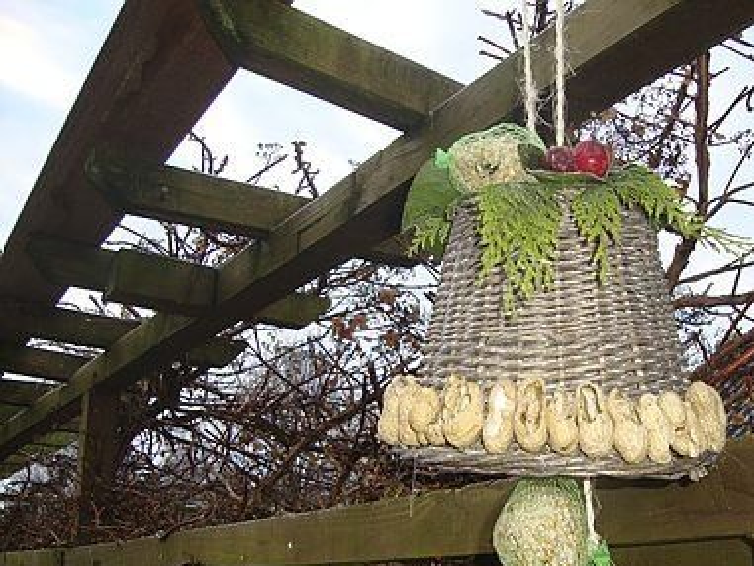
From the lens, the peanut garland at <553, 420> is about 845 mm away.
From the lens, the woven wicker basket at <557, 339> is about 877 mm away.
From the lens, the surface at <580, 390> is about 855 mm away.
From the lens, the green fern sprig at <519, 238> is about 858 mm away.
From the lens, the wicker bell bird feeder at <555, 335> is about 878 mm away.
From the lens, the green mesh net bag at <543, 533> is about 889 mm away.
